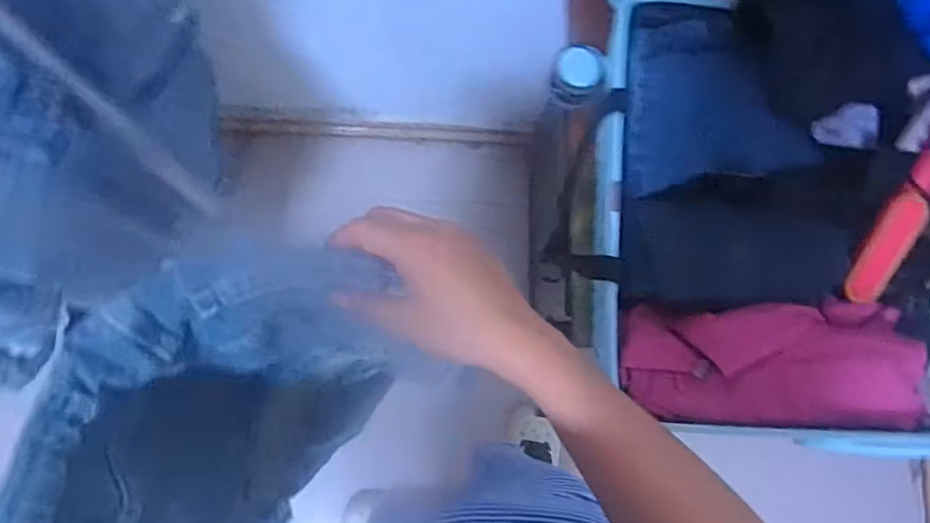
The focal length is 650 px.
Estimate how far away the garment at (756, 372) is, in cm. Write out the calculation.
Edge pixels: (620, 364), (926, 364)
Physical size ≈ 30.5 cm
Apparent size = 926 - 620 = 306 px
Depth = focal length * physical size / apparent size = 650 * 30.5 / 306 = 64.8 cm
